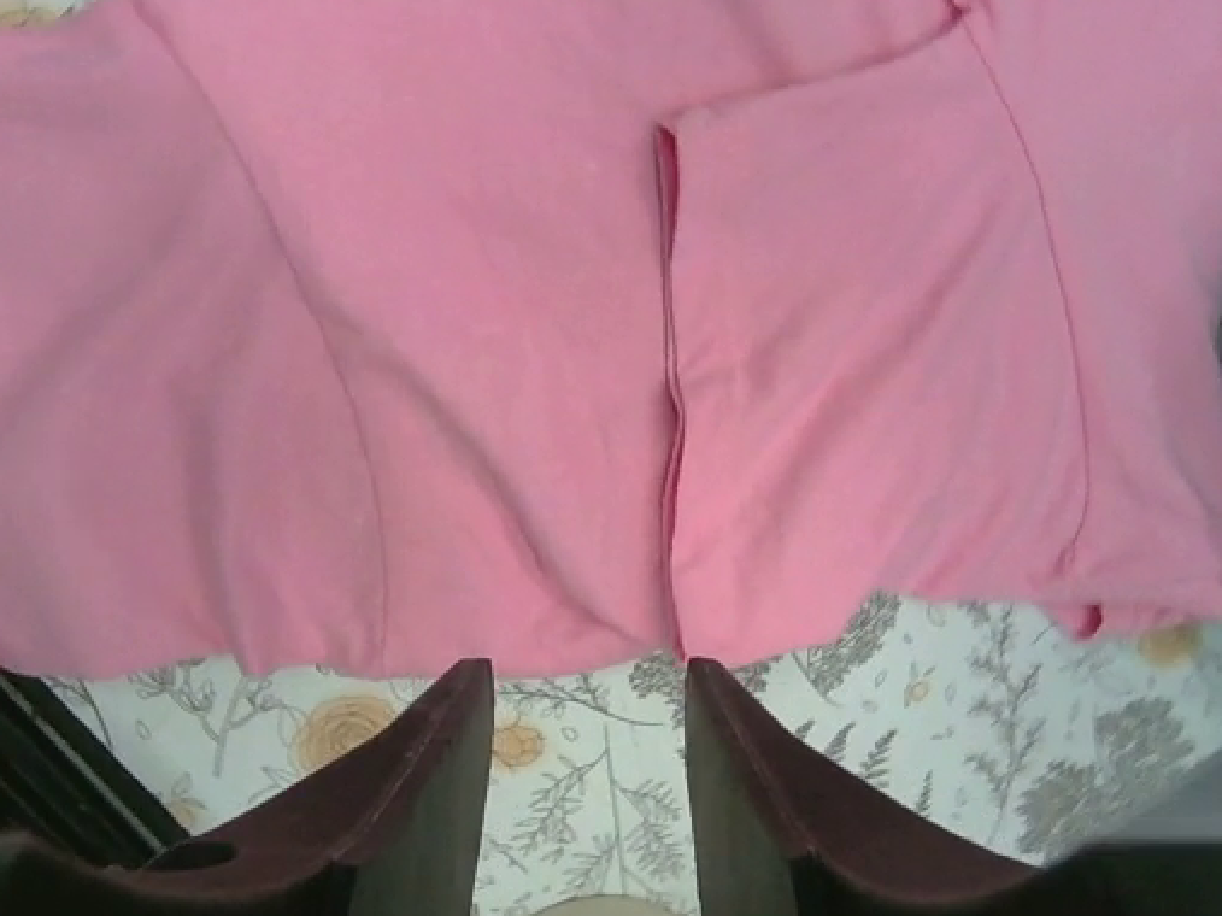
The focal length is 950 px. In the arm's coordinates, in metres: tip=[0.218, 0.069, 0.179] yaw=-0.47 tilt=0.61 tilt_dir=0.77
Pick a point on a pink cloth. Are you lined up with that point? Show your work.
Pink cloth: pixel (406, 319)
Where the gripper would land if lowered straight down: (478, 467)
Error right in the picture ≈ -0.020 m
Error up in the picture ≈ 0.047 m
Picture right, in the arm's axes = (cos(yaw), sin(yaw)) = (cos(-0.47), sin(-0.47)) = (0.892, -0.453)
Picture up, in the arm's axes = (-sin(yaw), cos(yaw)) = (0.453, 0.892)
Move = error right × picture right + error up × picture up = -0.020 × (0.892, -0.453) + 0.047 × (0.453, 0.892) = (0.003, 0.051) m
Target = tip + move = (0.218, 0.069) + (0.003, 0.051) = (0.221, 0.120) m
Distance to move = √(0.003² + 0.051²) = 0.051 m
Lined up (within 0.02 m)? 0.051 ≥ 0.02, so no
